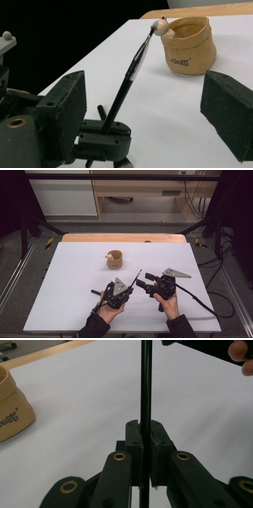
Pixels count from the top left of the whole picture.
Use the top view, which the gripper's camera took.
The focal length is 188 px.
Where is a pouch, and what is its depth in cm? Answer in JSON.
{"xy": [188, 49], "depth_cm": 28.2}
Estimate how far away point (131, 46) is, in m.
0.50
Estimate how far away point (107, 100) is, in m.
0.37
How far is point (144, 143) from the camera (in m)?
0.26
